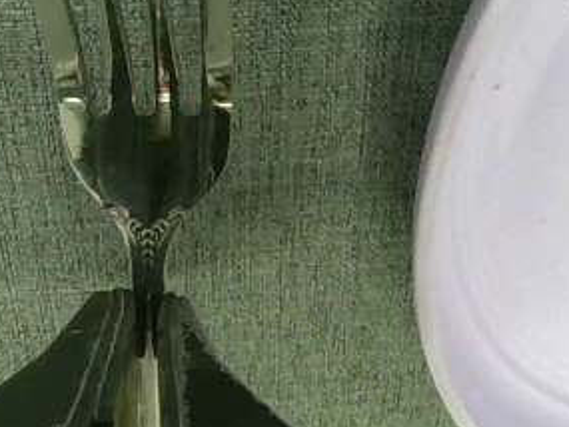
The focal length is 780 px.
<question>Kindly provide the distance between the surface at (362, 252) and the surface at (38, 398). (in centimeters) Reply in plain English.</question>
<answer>distance from the surface at (362, 252) to the surface at (38, 398) is roughly 9.2 centimetres</answer>
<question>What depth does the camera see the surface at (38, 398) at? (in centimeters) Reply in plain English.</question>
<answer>The distance from the camera to the surface at (38, 398) comes out to 8.8 centimetres.</answer>
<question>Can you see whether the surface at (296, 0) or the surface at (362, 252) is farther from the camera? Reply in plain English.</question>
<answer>Between the surface at (296, 0) and the surface at (362, 252), the more distant from the lens is the surface at (362, 252).</answer>
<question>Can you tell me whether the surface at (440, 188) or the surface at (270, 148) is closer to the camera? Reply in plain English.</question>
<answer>Looking at the surface at (440, 188) and the surface at (270, 148), the camera sits closer to the surface at (440, 188).</answer>
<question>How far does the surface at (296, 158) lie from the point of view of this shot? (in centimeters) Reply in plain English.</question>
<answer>In camera coordinates, the surface at (296, 158) has a depth of 15.2 centimetres.</answer>
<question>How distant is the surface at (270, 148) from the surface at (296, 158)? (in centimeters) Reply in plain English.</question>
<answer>The distance separating the surface at (296, 158) and the surface at (270, 148) is roughly 0.6 centimetres.</answer>
